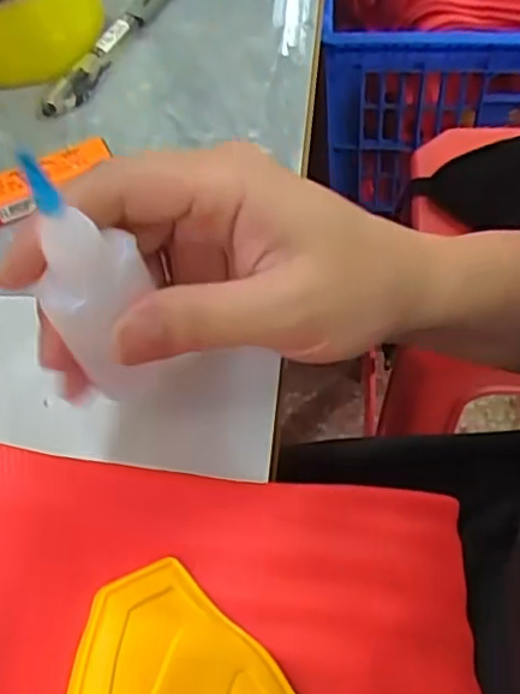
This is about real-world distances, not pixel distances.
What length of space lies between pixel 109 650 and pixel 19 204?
219 millimetres

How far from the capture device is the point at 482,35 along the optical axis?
962 mm

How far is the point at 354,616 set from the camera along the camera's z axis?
232mm

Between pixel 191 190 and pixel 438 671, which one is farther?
pixel 438 671

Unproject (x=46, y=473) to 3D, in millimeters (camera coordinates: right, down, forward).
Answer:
(-62, 37, 207)

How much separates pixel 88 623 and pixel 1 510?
0.04 m

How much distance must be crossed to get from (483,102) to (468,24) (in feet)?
0.33

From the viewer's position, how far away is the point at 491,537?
29.3cm

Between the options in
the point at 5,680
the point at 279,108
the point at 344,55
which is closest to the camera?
the point at 5,680

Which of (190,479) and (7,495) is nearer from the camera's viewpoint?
(7,495)

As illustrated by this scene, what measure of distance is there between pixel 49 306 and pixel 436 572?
169 mm

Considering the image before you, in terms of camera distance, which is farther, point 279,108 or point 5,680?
point 279,108

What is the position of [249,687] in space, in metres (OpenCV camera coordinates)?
(-0.003, 0.099, 0.197)

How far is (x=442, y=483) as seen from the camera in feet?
1.11

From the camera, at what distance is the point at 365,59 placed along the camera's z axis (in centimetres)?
100.0

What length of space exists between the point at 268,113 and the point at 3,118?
0.14 meters

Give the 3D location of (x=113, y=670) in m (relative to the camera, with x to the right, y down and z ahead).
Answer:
(-0.040, 0.088, 0.185)

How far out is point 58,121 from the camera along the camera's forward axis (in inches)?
14.99

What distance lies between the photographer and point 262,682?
199 mm

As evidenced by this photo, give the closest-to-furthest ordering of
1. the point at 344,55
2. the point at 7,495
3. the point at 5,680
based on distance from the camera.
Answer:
the point at 5,680 < the point at 7,495 < the point at 344,55

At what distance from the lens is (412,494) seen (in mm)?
276

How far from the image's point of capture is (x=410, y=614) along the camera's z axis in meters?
0.24

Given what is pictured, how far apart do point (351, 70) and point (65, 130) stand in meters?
0.74
